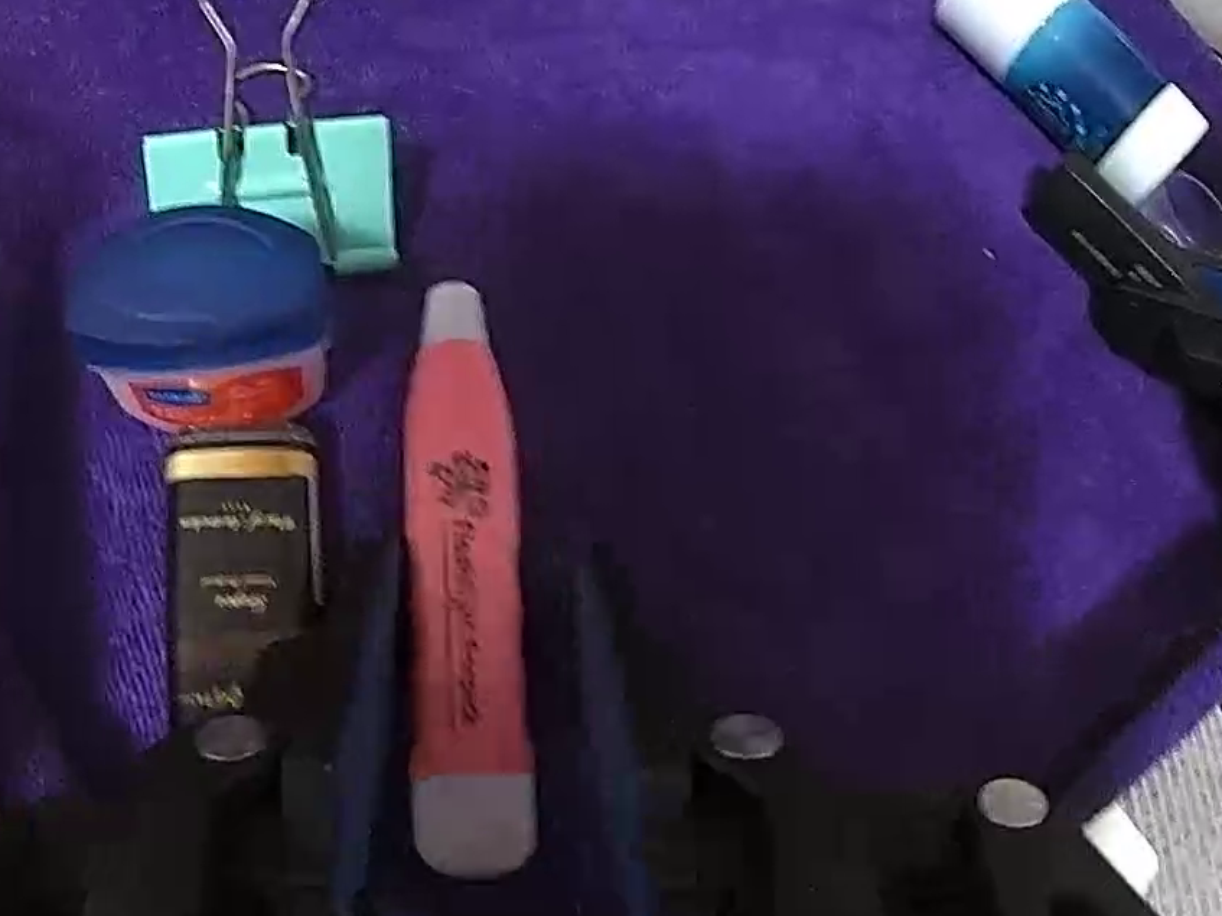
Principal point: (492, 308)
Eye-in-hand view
x, y, z in mm of the mint binder clip relative to the camera (x forward, y right, z up)?
=> (141, -27, 28)
Hey, could you tell me where the pink tube sits relative to the gripper camera? Give me x, y, z in mm, with the axes defined as x forward, y right, z up.
=> (124, -3, -21)
